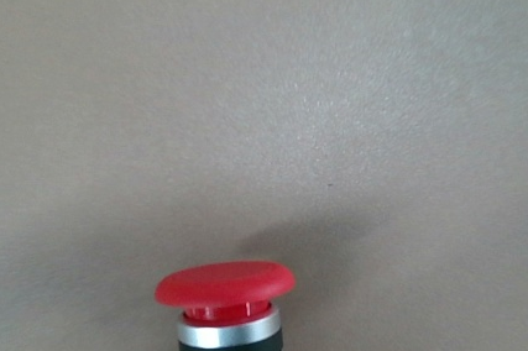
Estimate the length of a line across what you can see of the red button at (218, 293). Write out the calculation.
Actual size ≈ 3.7 cm
Opposite edges: (159, 301), (293, 285)
Size in pixels = √((293 − 159)² + (301 − 285)²) = 135 px
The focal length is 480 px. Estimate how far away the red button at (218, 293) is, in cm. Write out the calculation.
Depth = focal length × actual size / size in pixels = 480 × 3.7 / 135 = 13.2 cm
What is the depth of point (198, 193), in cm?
16.3
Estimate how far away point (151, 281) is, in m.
0.167
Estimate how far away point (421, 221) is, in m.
0.164
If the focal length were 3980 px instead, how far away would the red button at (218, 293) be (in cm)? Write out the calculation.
Depth = focal length × actual size / size in pixels = 3980 × 3.7 / 135 = 109.1 cm
